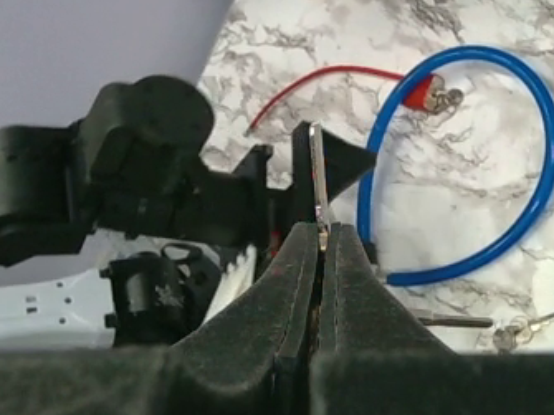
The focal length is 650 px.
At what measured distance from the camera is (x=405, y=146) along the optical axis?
23.28 inches

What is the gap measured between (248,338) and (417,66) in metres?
0.516

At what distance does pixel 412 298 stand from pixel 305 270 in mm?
468

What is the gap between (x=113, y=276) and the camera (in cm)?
62.6

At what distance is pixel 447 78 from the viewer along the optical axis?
0.570 meters

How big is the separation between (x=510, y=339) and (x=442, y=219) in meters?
0.116

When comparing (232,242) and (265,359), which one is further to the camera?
(232,242)

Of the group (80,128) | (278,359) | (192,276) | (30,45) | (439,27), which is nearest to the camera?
(278,359)

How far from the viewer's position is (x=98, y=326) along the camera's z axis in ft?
1.973

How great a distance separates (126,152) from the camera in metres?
0.403

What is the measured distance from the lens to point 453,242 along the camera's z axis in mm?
537

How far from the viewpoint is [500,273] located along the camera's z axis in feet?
1.646

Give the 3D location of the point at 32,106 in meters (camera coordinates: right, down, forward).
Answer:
(-0.290, -0.122, 0.806)

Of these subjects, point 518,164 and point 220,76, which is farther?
point 220,76

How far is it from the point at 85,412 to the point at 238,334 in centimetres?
5.2

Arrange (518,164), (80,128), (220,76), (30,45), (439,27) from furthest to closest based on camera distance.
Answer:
(220,76) → (30,45) → (439,27) → (518,164) → (80,128)

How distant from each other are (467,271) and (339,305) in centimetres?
44.8

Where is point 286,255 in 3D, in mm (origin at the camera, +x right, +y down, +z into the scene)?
(2, 9, 120)

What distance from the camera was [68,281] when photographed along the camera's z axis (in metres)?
0.613

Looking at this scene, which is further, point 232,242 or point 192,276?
point 192,276

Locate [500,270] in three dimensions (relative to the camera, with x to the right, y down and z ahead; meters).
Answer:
(0.176, 0.050, 0.502)

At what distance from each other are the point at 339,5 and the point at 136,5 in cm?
27.9

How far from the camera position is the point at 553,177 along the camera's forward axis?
46.7 centimetres
